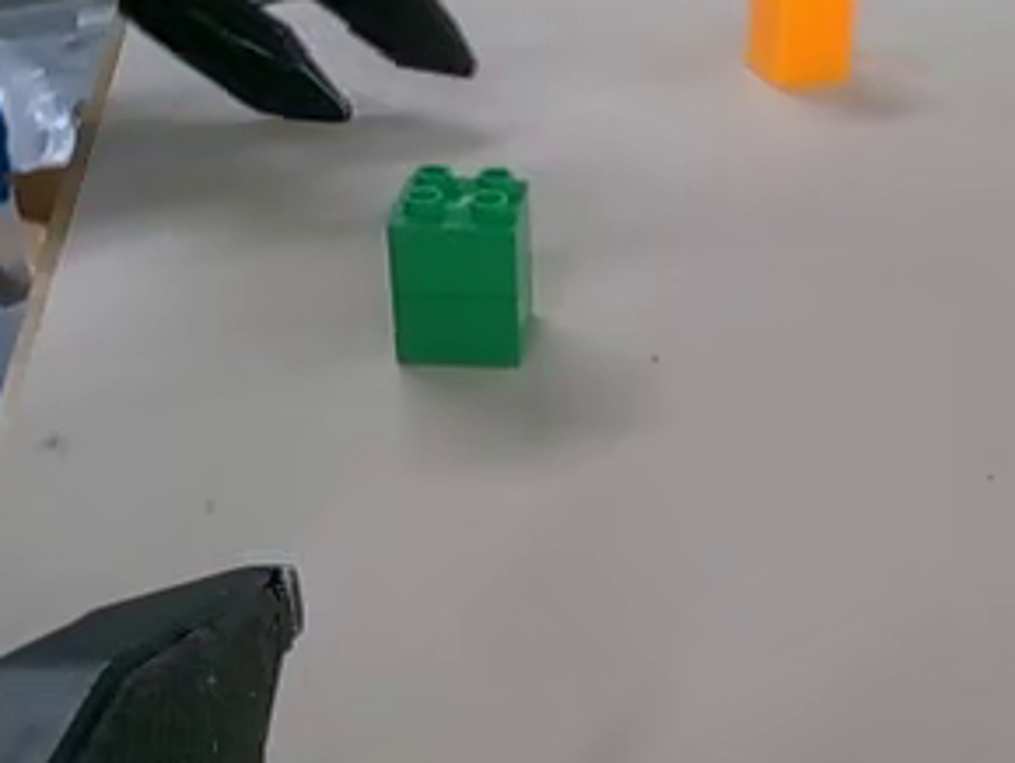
Work out how long the green cube is. Answer in centimetres. Return JSON. Answer: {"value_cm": 4.8}
Planning a pinch grasp: is the green cube narrower than the 6 centimeters finger gap? Return JSON. Answer: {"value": true}
what depth is the green cube at
Answer in centimetres. Return JSON. Answer: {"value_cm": 33.3}
